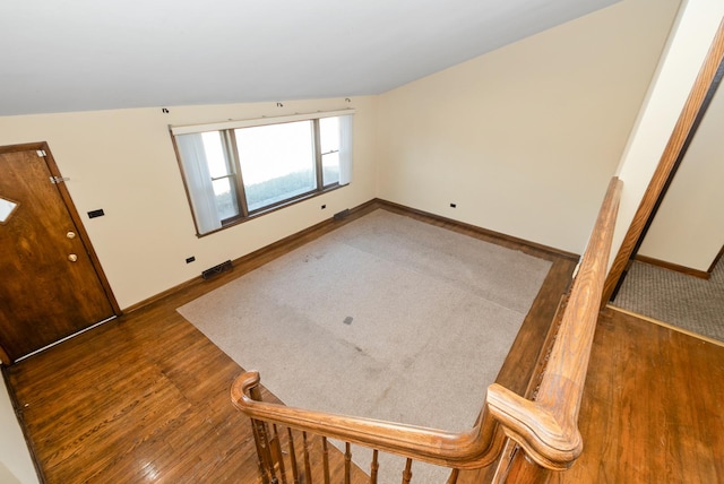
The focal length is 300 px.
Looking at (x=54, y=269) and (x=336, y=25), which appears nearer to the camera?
(x=336, y=25)

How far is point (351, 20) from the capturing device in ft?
6.27

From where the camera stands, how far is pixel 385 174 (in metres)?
5.88

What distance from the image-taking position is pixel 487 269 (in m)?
4.02

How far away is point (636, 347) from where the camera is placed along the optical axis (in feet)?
6.84

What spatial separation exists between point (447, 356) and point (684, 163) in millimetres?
3062

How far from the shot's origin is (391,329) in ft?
10.1

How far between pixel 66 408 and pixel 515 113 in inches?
217

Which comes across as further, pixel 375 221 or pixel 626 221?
pixel 375 221

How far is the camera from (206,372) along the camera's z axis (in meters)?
2.62

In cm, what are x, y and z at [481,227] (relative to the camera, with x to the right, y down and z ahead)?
(194, -23, 495)

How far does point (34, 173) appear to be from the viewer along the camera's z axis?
97.0 inches

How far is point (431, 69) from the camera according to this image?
13.8 feet

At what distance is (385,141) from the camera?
222 inches

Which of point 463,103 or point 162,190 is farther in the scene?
point 463,103

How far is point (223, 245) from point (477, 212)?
12.5 ft

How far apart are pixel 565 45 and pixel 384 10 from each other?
2834 mm

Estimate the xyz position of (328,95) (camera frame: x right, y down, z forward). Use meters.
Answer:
(-0.46, -2.03, 4.23)

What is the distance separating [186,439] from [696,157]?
16.7 feet

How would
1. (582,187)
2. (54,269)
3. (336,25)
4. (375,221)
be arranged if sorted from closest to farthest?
(336,25) < (54,269) < (582,187) < (375,221)

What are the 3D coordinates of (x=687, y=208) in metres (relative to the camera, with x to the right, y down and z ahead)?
(3.37, -0.35, 3.16)

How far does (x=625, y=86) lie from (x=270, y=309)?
4553 millimetres

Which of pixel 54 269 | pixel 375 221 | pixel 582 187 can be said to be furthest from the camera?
pixel 375 221
